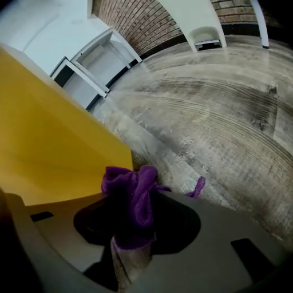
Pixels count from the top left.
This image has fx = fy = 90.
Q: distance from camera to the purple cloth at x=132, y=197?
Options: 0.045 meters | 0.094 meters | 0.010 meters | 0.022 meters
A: 0.094 meters
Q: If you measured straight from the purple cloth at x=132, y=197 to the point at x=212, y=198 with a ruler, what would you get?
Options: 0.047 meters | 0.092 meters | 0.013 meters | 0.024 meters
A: 0.092 meters
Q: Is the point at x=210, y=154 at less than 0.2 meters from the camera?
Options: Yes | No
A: Yes
